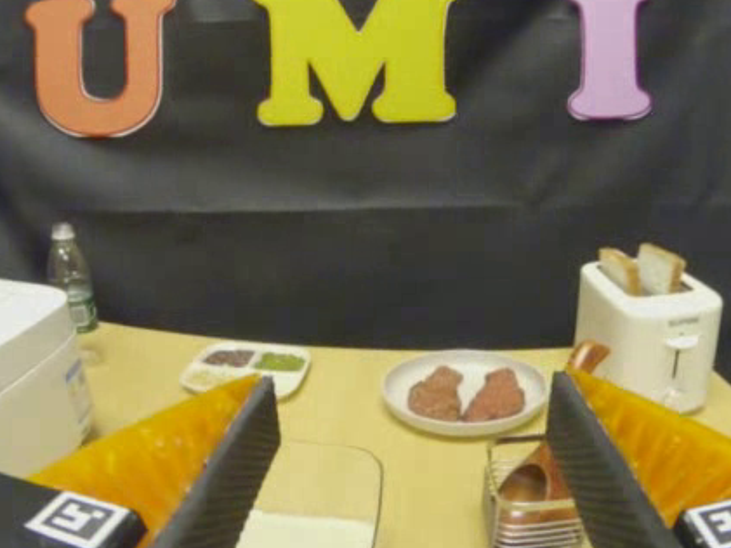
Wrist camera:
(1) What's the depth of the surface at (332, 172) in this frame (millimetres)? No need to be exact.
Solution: 961 millimeters.
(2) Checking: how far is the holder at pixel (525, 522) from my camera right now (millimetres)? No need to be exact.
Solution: 359 millimeters.
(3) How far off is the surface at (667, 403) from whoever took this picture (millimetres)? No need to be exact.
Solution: 545 millimeters.
